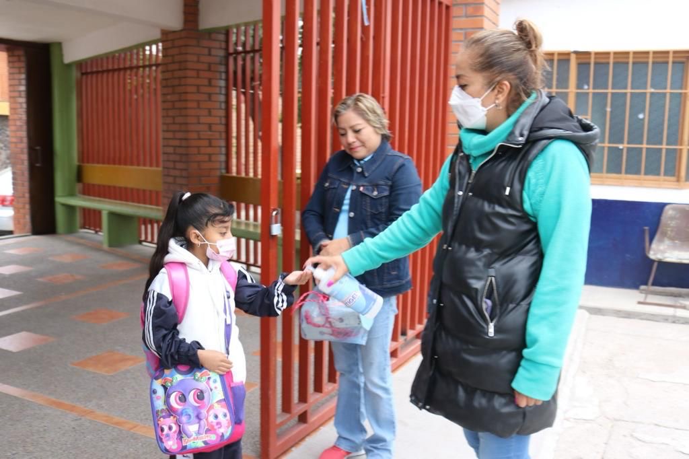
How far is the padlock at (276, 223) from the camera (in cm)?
292.4
